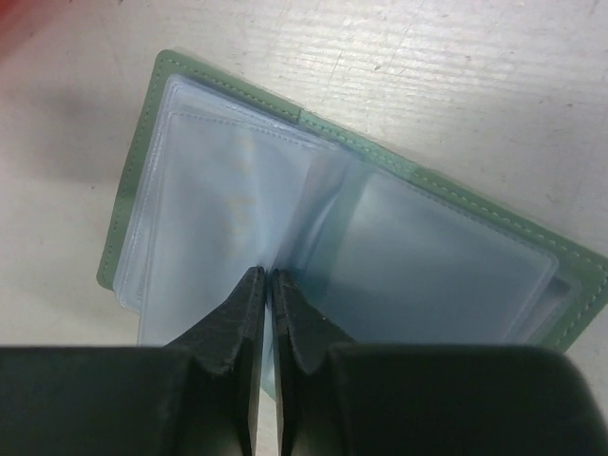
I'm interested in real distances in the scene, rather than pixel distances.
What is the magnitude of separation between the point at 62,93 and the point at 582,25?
19.0 cm

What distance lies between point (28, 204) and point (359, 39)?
17.5cm

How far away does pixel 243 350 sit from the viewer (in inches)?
3.20

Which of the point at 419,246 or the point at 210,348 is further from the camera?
the point at 419,246

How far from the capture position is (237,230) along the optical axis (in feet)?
0.49

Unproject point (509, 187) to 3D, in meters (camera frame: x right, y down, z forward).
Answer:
(0.060, -0.012, 0.125)

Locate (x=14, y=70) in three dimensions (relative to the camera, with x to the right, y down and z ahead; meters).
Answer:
(-0.133, -0.073, 0.180)

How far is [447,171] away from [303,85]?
54 millimetres

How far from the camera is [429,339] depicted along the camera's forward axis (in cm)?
13.9

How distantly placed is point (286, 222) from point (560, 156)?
0.274ft

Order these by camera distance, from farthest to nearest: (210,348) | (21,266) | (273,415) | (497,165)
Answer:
1. (21,266)
2. (273,415)
3. (497,165)
4. (210,348)

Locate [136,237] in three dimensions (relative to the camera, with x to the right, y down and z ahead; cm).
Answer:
(-7.3, 0.4, 17.4)

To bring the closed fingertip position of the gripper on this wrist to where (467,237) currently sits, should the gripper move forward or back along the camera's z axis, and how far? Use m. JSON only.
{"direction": "back", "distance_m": 0.019}

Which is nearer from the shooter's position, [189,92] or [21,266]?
[189,92]

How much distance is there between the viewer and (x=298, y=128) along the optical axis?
0.14 meters

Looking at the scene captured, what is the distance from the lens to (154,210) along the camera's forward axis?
165 millimetres

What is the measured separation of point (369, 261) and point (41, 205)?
0.16 meters

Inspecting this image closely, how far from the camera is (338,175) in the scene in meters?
0.14

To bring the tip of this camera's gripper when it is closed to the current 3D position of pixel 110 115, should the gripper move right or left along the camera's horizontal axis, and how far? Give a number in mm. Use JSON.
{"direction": "left", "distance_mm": 68}

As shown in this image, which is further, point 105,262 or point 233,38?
point 105,262

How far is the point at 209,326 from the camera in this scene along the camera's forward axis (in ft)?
0.29

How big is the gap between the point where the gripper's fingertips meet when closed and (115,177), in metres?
0.08

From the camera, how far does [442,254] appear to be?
0.13m

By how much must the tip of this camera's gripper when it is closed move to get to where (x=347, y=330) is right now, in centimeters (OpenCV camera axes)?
(2.9, 1.9, 0.0)

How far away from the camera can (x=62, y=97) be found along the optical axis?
17.4cm

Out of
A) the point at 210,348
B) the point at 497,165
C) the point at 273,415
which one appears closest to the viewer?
the point at 210,348

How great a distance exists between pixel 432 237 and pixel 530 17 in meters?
0.07
